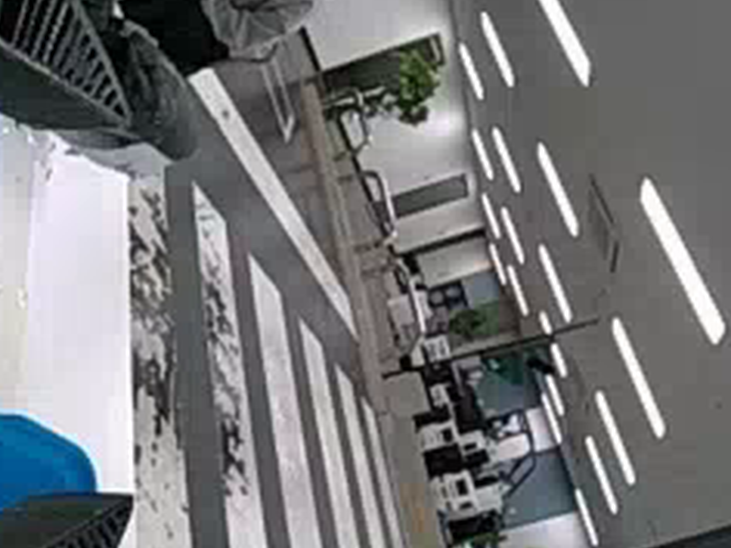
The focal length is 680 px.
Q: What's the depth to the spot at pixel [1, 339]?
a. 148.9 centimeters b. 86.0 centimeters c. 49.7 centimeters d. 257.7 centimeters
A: c
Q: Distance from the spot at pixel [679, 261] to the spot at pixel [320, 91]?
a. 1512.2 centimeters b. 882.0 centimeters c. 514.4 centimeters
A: c
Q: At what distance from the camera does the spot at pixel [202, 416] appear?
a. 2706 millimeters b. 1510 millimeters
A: a
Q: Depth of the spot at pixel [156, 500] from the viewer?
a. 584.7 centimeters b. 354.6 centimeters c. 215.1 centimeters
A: c
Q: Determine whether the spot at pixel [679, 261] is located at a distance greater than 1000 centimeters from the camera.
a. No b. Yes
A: a
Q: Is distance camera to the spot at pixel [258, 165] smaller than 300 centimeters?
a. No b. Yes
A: a
